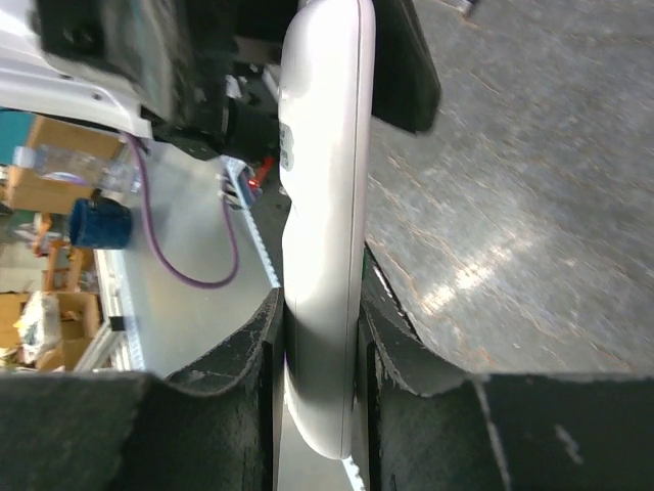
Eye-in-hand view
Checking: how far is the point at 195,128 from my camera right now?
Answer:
Its depth is about 14.5 inches.
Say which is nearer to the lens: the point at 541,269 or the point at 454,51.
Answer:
Looks like the point at 541,269.
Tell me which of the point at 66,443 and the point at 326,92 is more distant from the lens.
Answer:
The farther one is the point at 326,92.
